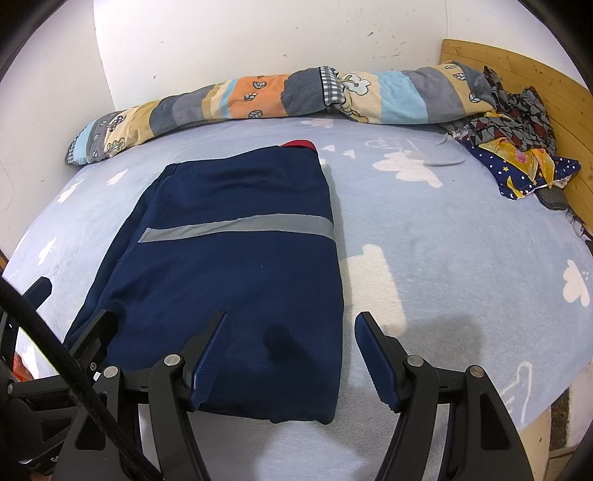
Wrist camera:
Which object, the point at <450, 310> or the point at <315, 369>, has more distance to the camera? the point at <450, 310>
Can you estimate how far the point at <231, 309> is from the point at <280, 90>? 56.8 cm
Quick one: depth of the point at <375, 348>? 8.4 cm
